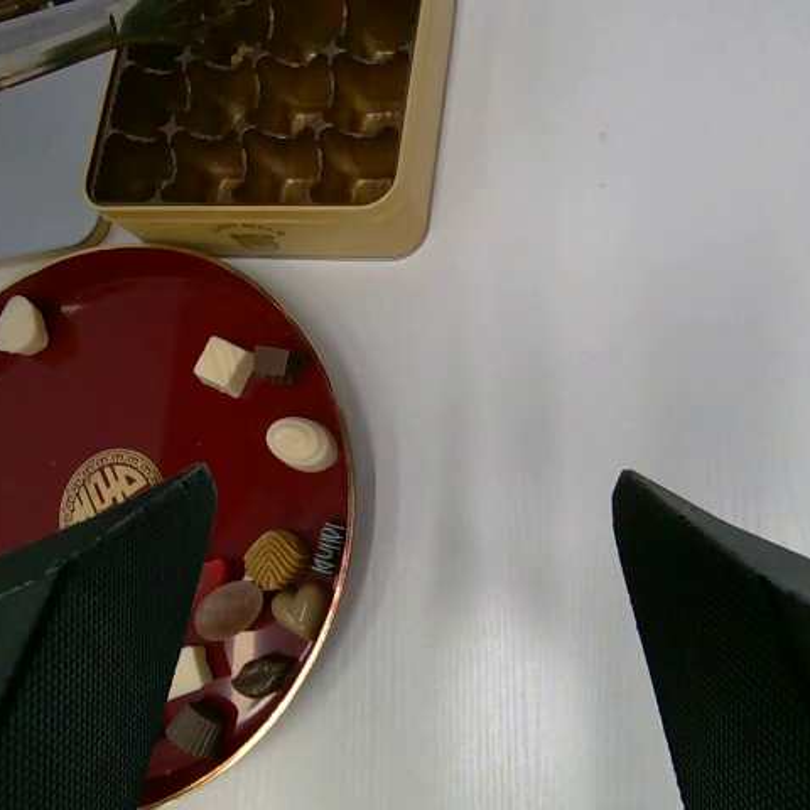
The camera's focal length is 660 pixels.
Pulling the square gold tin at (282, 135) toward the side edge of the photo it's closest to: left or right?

left

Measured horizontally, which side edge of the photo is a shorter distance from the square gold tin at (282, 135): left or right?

left

